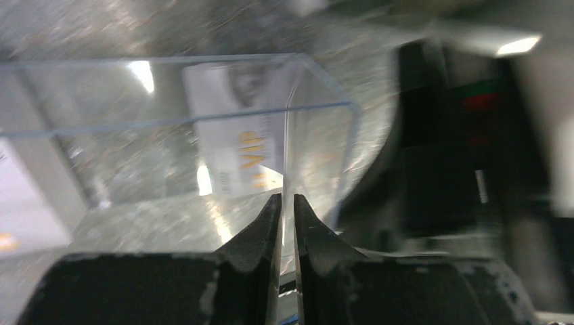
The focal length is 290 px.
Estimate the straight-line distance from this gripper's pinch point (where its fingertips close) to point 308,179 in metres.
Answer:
0.075

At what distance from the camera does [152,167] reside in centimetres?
17.7

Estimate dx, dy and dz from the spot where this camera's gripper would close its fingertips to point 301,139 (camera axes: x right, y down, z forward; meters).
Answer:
(0.009, -0.035, 0.050)

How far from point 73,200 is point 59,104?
6.3cm

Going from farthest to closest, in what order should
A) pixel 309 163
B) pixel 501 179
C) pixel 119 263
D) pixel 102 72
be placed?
pixel 309 163 → pixel 102 72 → pixel 501 179 → pixel 119 263

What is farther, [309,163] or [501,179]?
[309,163]

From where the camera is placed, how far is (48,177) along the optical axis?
0.159 meters

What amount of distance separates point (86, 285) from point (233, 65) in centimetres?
14.0

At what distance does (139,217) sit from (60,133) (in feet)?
0.238

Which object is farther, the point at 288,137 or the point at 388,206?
the point at 288,137

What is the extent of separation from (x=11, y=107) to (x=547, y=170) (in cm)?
20.1

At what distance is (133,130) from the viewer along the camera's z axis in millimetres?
160

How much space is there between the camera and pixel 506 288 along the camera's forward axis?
0.031 metres

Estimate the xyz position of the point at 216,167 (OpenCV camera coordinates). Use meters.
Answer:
(-0.049, 0.002, 0.190)

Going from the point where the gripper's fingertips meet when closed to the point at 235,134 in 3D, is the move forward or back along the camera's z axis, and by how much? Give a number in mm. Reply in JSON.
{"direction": "forward", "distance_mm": 30}

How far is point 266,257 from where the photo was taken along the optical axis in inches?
2.82

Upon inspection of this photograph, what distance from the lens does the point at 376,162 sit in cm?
12.8

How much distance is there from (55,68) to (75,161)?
0.172ft

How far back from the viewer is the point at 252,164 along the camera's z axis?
0.646ft

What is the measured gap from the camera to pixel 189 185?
19.3 cm

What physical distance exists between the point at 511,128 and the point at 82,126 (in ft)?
0.592

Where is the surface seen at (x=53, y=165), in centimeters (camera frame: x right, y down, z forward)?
(-12.9, 0.1, 15.7)

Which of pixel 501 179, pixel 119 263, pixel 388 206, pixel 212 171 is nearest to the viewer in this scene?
pixel 119 263

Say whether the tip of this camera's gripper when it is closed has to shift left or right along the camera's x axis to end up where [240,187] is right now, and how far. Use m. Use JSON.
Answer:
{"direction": "left", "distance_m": 0.034}

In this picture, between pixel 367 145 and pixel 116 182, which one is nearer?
pixel 116 182

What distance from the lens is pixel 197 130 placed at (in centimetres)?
17.0

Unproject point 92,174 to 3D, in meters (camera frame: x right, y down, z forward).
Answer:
(-0.115, 0.006, 0.168)
